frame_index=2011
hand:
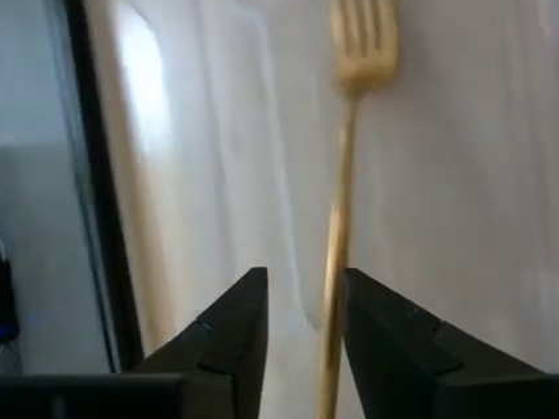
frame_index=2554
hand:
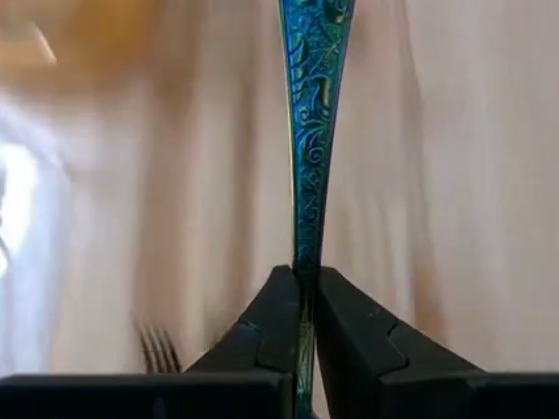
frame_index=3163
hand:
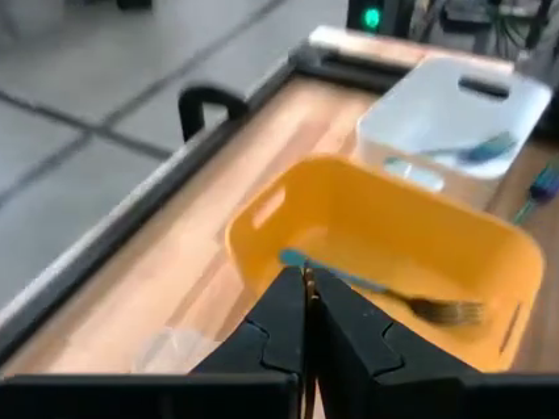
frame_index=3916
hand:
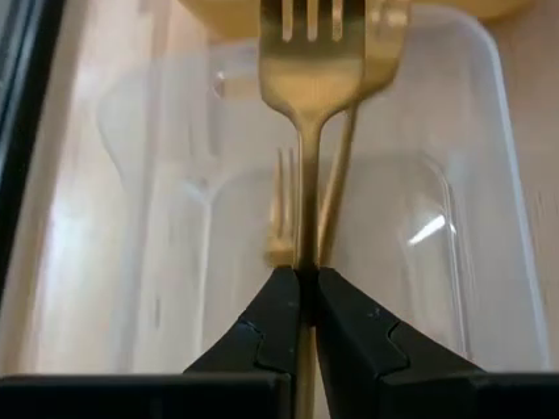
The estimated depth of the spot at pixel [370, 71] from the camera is 4.0 in.
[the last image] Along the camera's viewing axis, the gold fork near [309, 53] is 4.0 in out.
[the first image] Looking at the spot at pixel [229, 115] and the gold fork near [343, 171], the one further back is the spot at pixel [229, 115].
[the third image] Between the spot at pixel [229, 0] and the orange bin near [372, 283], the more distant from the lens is the spot at pixel [229, 0].
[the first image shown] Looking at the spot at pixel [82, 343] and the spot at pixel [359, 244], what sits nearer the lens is the spot at pixel [359, 244].
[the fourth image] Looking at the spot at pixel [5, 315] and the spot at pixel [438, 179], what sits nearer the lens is the spot at pixel [438, 179].
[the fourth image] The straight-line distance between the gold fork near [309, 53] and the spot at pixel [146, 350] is 6.8 in.
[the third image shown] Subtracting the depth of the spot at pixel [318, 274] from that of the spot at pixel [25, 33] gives 115.2 in.
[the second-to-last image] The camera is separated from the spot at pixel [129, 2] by 126.2 in.
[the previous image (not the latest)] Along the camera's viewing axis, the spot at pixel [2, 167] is 76.6 in out.
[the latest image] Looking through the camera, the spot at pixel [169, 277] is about 8.7 in away.
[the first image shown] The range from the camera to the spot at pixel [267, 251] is 8.7 in.
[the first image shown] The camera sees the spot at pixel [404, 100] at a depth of 6.6 in.
